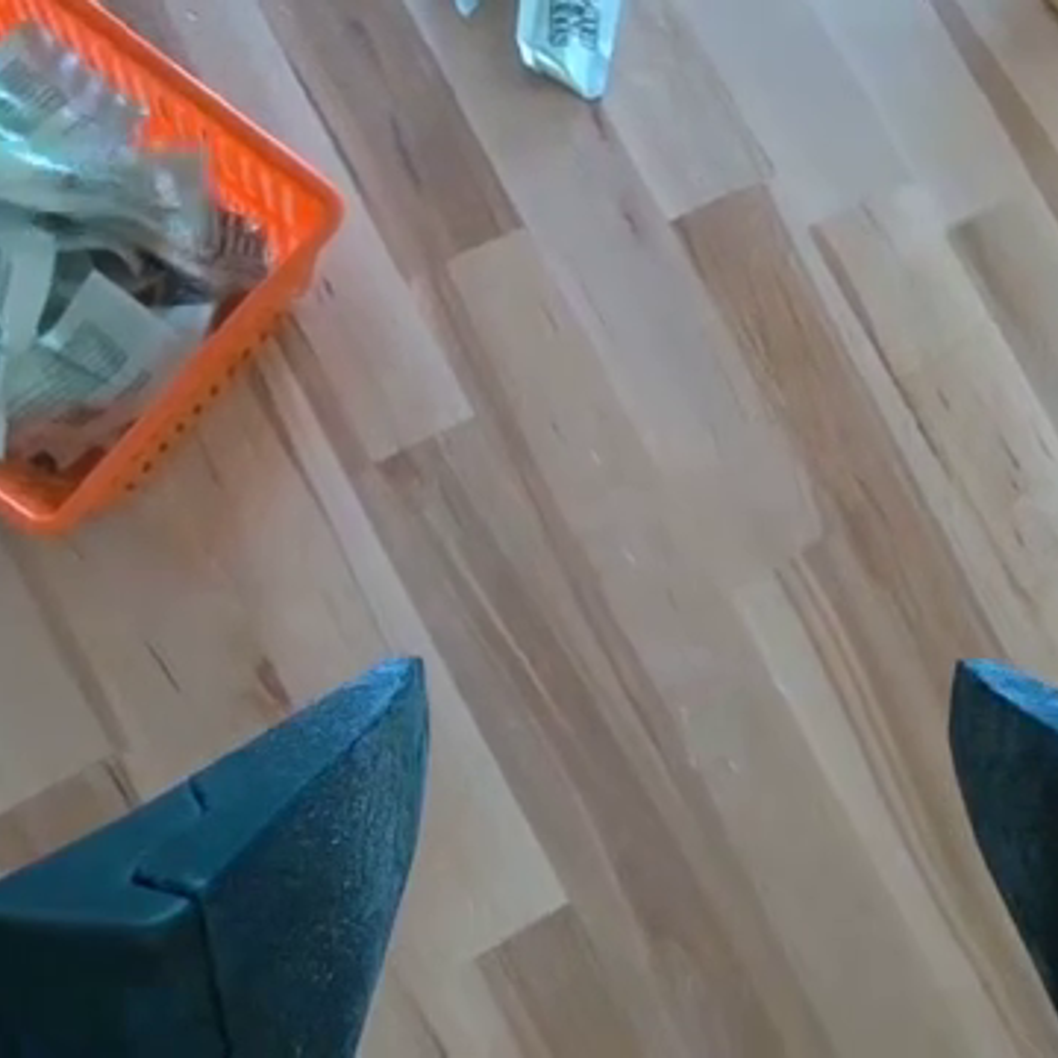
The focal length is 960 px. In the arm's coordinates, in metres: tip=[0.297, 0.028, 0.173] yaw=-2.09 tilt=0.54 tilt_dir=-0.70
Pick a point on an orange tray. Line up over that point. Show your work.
Orange tray: pixel (292, 201)
Where the gripper would land: (580, 694)
Error right in the image ≈ -0.084 m
Error up in the image ≈ 0.131 m
Image right, in the arm's axes = (cos(yaw), sin(yaw)) = (cos(-2.09), sin(-2.09)) = (-0.496, -0.868)
Image up, in the arm's axes = (-sin(yaw), cos(yaw)) = (0.868, -0.496)
Move = error right × image right + error up × image up = -0.084 × (-0.496, -0.868) + 0.131 × (0.868, -0.496) = (0.155, 0.008) m
Goal = tip + move = (0.297, 0.028) + (0.155, 0.008) = (0.452, 0.036) m
Length of the move = √(0.155² + 0.008²) = 0.155 m
Already lined up (within 0.02 m)? 0.155 ≥ 0.02, so no
